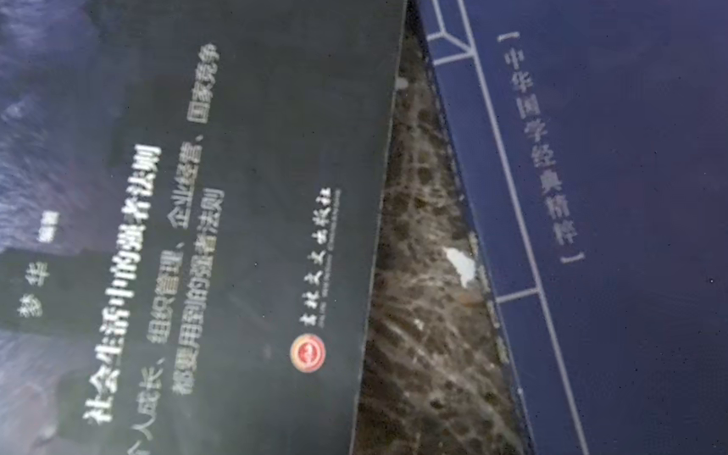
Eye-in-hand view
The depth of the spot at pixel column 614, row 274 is 11.4 cm.
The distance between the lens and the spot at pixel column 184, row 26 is 11.6 cm.
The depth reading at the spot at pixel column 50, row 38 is 11.4 cm.
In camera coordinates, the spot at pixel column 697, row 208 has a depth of 11.6 cm.
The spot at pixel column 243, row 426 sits 10.1 cm from the camera.
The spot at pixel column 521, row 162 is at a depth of 11.8 cm.
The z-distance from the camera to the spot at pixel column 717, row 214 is 11.6 cm.
